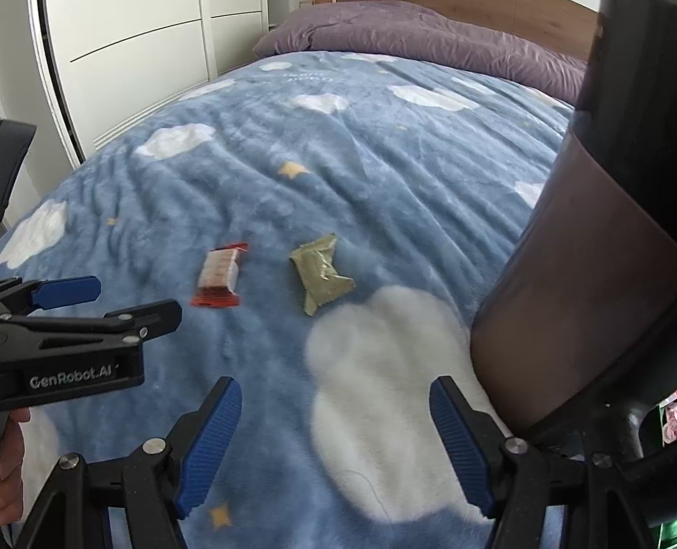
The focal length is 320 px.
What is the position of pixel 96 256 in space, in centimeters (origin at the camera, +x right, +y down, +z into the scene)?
(-24.5, -2.3, 26.0)

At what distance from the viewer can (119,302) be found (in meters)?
0.22

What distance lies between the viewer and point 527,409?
0.486ft

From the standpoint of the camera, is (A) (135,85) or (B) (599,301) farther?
(A) (135,85)

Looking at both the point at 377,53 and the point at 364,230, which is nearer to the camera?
the point at 364,230

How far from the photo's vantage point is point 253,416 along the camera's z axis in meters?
0.17

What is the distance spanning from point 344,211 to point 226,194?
123 millimetres

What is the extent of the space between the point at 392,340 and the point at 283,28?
1274 millimetres

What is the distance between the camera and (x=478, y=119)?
47.0 cm

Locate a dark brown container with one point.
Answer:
[622,217]

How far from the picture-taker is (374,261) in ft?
0.79

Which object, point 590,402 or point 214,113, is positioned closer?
point 590,402

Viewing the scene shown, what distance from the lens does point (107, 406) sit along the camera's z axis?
0.546ft

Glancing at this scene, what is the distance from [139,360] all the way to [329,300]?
0.14 meters

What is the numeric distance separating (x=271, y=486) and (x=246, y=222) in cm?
21.3

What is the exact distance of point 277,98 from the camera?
0.53 meters

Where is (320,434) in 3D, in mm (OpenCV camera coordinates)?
(-10, 87, 161)

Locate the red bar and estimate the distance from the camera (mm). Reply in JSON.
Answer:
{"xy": [220, 276], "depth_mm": 225}

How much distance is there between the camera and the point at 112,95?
75.0cm
